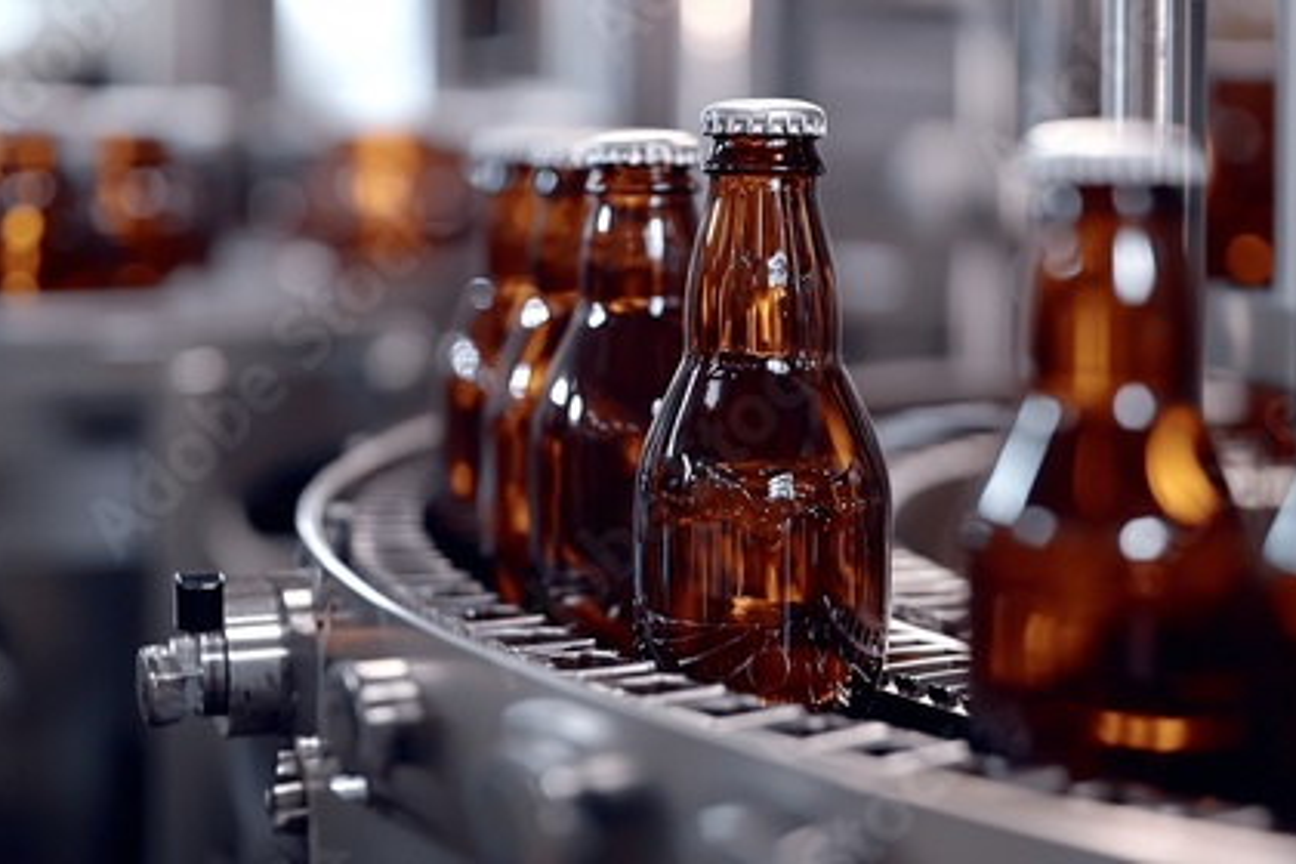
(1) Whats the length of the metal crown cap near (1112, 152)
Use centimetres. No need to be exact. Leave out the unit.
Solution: 4
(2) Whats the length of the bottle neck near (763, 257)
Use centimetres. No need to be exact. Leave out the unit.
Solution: 5
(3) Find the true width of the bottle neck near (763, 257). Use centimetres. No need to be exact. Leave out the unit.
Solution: 3
